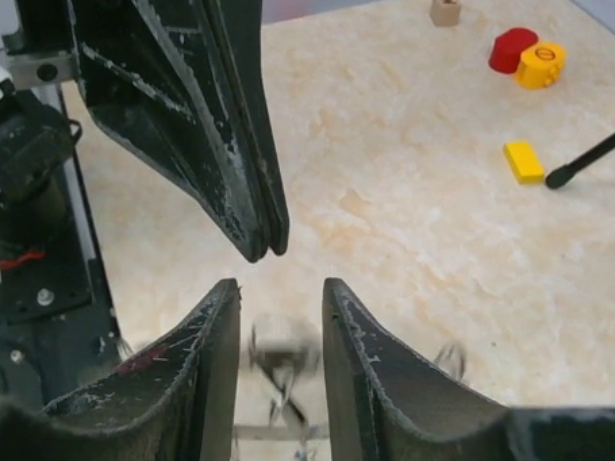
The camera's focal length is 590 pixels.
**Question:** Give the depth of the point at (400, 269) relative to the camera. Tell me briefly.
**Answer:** Looks like 53 centimetres.

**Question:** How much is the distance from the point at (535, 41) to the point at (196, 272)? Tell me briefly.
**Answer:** Looks like 50 centimetres.

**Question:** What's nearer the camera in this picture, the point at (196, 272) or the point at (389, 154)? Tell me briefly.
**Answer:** The nearer one is the point at (196, 272).

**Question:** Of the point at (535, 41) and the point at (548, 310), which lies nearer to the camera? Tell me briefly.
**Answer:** The nearer one is the point at (548, 310).

